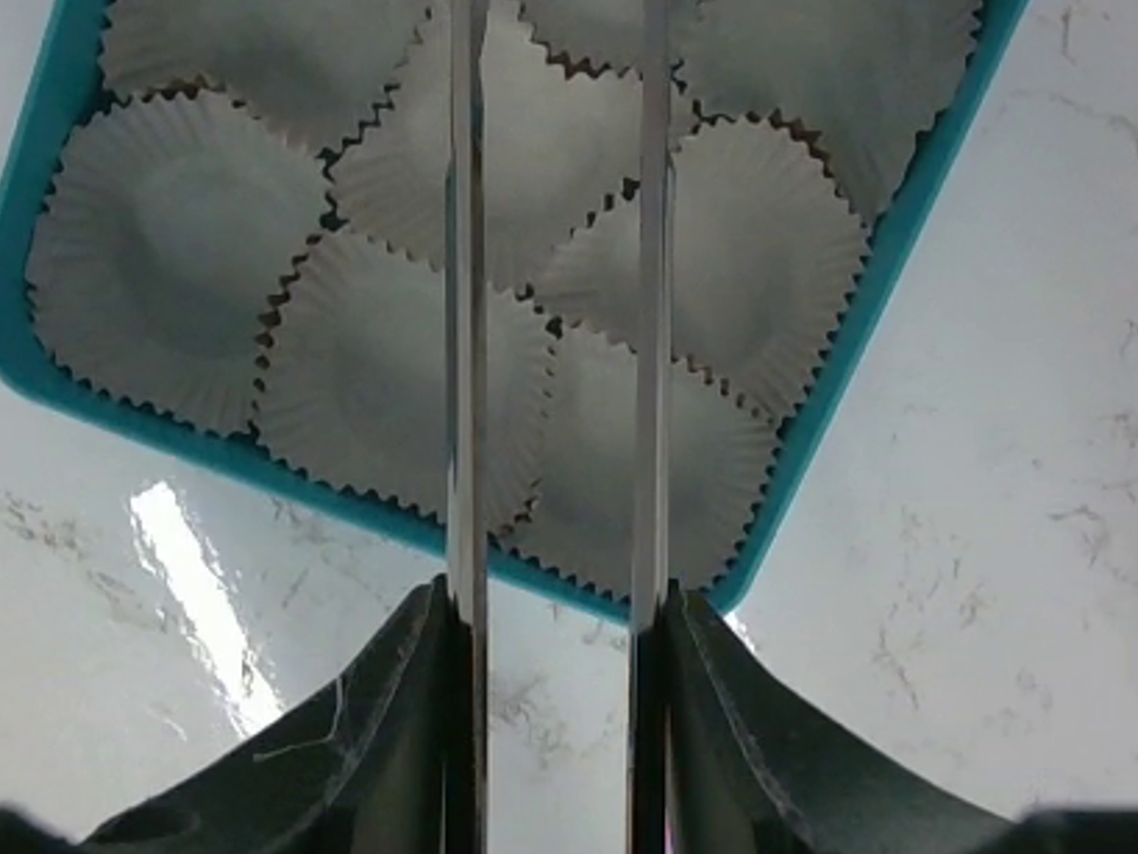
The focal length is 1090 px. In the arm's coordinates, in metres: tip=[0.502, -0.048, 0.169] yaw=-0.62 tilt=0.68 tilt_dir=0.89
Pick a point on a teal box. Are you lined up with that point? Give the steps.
Teal box: pixel (65, 93)
Where the gripper would land, going straight down: (536, 450)
Gap right in the image: about -0.102 m
Gap up in the image: about 0.083 m
Image right, in the arm's axes = (cos(yaw), sin(yaw)) = (cos(-0.62), sin(-0.62)) = (0.814, -0.581)
Image up, in the arm's axes = (-sin(yaw), cos(yaw)) = (0.581, 0.814)
Move = gap right * image right + gap up * image up = -0.102 * (0.814, -0.581) + 0.083 * (0.581, 0.814) = (-0.035, 0.127) m
New position = tip + move = (0.502, -0.048) + (-0.035, 0.127) = (0.467, 0.079) m
Length of the move = sqrt((-0.035)^2 + 0.127^2) = 0.132 m
Lined up (within 0.02 m)? 0.132 >= 0.02, so no
